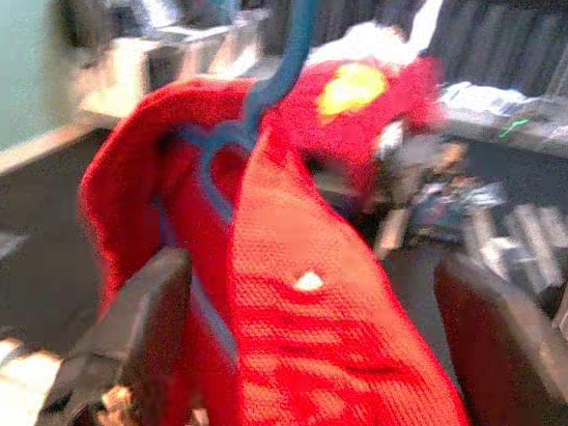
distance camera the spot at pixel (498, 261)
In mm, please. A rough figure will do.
1344mm.

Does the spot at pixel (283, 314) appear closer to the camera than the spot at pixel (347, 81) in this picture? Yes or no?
Yes.

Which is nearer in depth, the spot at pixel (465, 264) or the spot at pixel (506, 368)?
The spot at pixel (506, 368).

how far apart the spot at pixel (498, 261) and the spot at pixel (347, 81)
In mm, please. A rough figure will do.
740mm.

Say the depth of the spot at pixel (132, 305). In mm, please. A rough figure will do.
78mm.

